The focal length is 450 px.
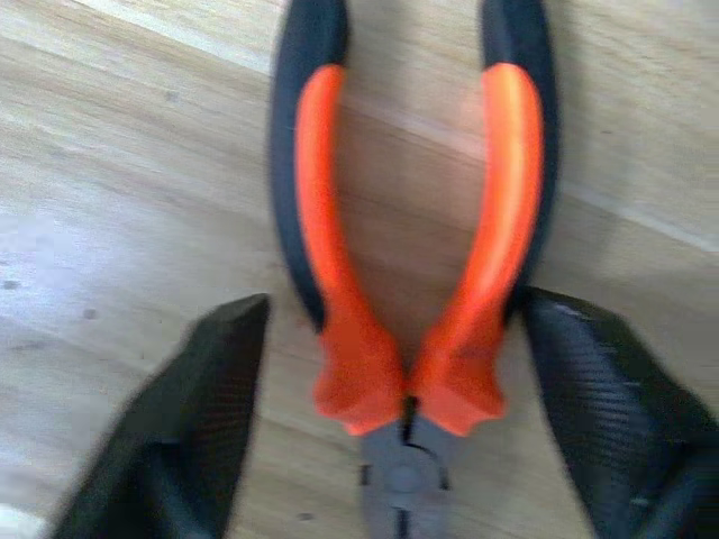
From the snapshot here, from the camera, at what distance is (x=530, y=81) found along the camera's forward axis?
8.2 centimetres

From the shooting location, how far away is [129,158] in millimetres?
101

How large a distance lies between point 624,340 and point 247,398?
6.7 cm

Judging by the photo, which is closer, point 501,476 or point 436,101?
point 436,101

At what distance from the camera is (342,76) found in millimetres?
93

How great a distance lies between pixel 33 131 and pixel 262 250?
0.191 ft

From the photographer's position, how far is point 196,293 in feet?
0.352

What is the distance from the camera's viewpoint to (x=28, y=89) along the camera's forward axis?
98 millimetres

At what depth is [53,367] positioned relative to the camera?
0.114 m

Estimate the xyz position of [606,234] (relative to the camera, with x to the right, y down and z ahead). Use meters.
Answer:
(0.057, -0.008, 0.100)

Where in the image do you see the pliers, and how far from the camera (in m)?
[511, 185], 0.085 m

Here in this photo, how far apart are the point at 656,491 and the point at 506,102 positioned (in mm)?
67

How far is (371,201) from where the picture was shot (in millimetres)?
99

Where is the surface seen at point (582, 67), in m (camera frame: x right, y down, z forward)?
(0.048, -0.042, 0.092)

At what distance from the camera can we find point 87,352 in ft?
0.369

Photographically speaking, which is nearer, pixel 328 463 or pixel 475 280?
pixel 475 280

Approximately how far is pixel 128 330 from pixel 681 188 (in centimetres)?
13.4
